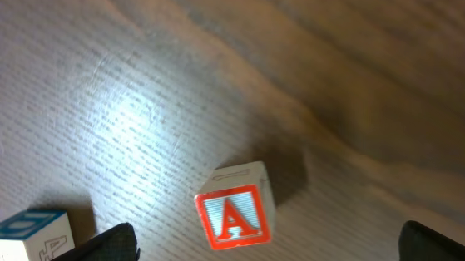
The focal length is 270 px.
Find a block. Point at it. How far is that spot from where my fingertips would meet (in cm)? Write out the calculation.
Where the fingertips would meet: pixel (263, 243), depth ≈ 9.5 cm
Block: pixel (235, 204), depth ≈ 12.1 cm
Forward = object depth − fingertip depth = 12.1 − 9.5 = 2.6 cm
Right of the fingertips ≈ -1.2 cm
Down from the fingertips ≈ -0.8 cm
Straight-line distance = √(forward² + right² + down²) = √(2.6² + (-1.2)² + (-0.8)²) = 3.0 cm
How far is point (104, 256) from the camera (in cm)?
8.0
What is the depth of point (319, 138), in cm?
14.0
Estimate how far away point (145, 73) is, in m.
0.138
